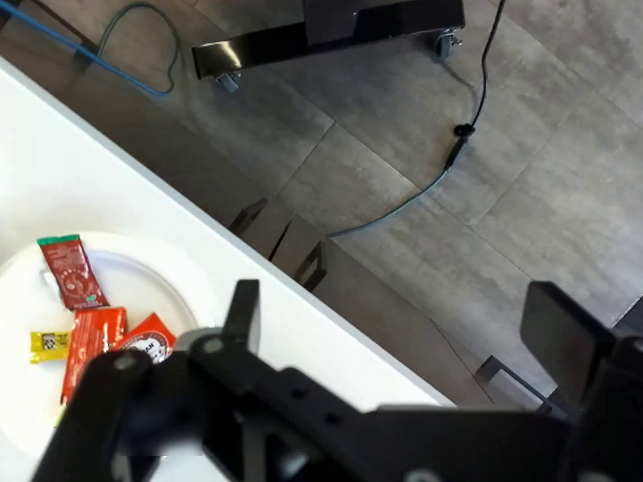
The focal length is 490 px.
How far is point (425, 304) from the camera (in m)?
1.314
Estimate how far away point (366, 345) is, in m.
0.447
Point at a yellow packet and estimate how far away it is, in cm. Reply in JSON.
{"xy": [49, 343], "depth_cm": 44.2}
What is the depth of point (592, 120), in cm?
122.2
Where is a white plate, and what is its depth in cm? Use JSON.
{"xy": [150, 276], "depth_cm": 43.3}
